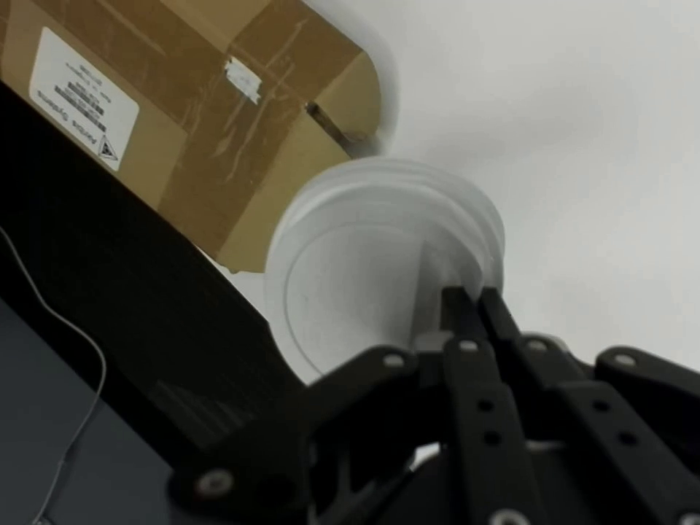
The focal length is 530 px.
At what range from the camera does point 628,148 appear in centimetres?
27.6

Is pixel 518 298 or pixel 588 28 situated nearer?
pixel 588 28

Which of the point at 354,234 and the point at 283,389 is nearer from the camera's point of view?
the point at 354,234

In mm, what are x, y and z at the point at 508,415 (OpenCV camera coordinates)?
(28, 27, 94)

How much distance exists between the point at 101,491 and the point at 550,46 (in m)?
1.43

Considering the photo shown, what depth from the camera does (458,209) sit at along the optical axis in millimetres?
161

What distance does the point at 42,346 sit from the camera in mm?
1482

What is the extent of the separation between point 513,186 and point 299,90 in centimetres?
12.9

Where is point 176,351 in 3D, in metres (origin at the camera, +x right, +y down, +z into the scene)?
(-0.467, 0.239, 1.459)

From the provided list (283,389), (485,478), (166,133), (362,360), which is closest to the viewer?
(485,478)

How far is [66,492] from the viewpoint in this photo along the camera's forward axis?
1.28m

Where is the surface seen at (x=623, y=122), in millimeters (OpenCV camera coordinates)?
(142, -73, 273)

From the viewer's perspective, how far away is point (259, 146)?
0.932 ft

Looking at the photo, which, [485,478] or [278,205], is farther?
[278,205]

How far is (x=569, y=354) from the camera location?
0.12 meters

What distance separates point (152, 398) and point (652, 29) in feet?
5.06

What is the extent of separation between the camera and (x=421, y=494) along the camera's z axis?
8.5 centimetres

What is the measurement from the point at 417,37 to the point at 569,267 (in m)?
0.15

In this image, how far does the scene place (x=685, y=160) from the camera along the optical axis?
0.27m

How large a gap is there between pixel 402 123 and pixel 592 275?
0.458ft

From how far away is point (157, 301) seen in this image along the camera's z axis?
1.43 metres

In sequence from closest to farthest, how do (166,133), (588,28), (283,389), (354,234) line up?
(354,234) → (588,28) → (166,133) → (283,389)

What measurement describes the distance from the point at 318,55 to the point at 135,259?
1273mm
